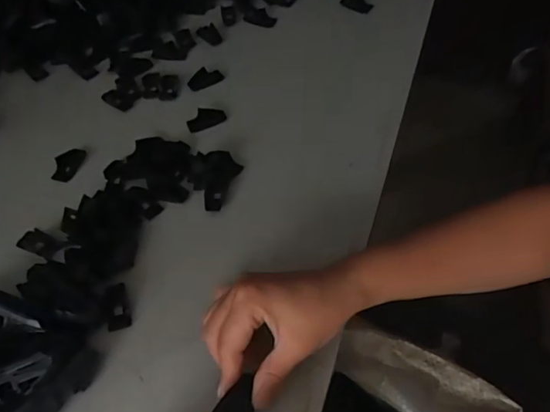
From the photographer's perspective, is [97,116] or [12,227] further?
[97,116]

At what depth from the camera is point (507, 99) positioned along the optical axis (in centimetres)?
120.1

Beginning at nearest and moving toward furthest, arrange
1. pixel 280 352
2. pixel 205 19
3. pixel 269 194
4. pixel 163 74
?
pixel 280 352, pixel 269 194, pixel 163 74, pixel 205 19

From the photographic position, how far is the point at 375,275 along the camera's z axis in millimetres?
352

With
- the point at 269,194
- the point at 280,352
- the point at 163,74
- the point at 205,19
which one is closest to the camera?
the point at 280,352

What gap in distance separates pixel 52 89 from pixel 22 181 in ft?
0.47

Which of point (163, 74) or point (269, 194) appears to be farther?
point (163, 74)

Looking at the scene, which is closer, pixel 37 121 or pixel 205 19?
pixel 37 121

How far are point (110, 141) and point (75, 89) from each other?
11.4 centimetres

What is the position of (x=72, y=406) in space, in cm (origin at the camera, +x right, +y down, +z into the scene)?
(-14.8, 14.7, 36.1)

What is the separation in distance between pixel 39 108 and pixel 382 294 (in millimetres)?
448

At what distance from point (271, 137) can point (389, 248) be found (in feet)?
0.69

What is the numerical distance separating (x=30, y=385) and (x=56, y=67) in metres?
0.42

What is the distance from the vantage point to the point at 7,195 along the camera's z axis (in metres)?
0.51

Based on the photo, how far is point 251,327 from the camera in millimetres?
334

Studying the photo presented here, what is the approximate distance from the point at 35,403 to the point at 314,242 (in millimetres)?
248

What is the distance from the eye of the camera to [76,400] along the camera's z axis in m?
0.36

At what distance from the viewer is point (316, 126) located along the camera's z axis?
21.28 inches

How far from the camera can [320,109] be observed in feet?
1.85

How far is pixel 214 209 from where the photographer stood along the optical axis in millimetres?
462

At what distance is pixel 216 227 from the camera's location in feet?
1.46

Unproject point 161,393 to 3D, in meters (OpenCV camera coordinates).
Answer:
(-0.084, 0.139, 0.364)

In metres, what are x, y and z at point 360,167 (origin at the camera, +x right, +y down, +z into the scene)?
(0.085, -0.038, 0.493)
